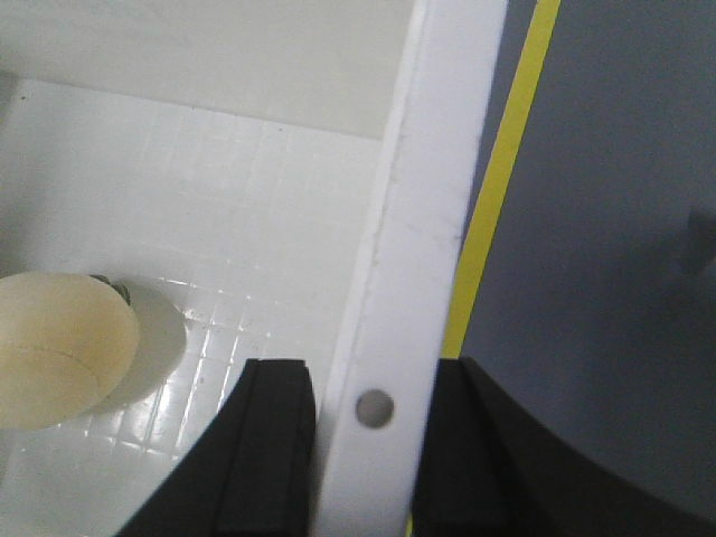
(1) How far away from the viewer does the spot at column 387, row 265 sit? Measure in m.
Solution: That's 0.086 meters.
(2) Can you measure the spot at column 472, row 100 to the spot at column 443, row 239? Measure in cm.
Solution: approx 2.6 centimeters
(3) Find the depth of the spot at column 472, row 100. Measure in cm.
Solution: About 9.5 centimeters.
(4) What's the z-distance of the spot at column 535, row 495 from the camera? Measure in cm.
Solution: It's about 6.8 centimeters away.
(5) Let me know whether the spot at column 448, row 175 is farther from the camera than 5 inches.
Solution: No
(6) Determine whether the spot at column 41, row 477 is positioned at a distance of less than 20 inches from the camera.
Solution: Yes
